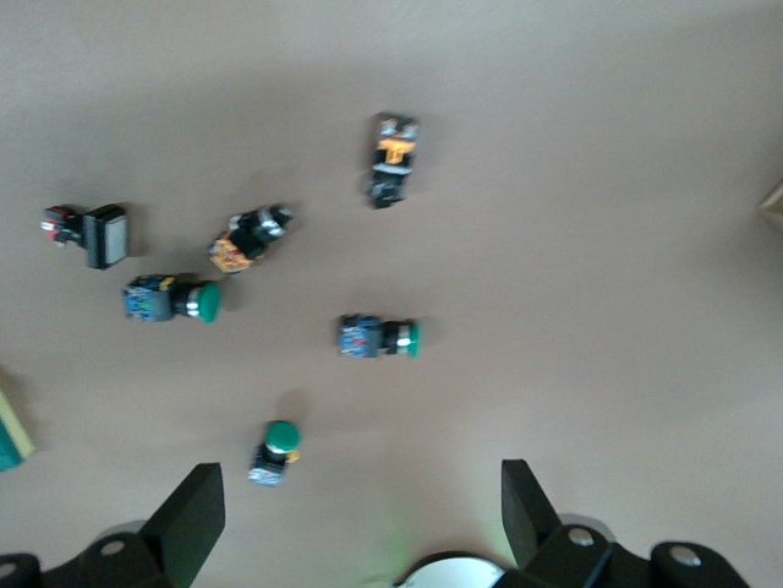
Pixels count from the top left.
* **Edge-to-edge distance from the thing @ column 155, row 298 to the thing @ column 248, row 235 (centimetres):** 2.3
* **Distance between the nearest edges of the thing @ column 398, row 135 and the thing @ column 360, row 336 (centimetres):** 11.5
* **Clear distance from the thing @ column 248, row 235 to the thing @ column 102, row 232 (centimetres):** 7.4
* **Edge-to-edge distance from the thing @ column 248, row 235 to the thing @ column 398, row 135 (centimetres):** 7.0
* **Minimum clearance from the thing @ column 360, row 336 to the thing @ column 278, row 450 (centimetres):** 12.6
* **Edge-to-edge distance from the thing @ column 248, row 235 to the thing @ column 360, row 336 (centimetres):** 9.9
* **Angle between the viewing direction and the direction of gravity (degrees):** 28
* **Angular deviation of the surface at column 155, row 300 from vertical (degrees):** 86
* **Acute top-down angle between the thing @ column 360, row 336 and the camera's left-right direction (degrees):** 1
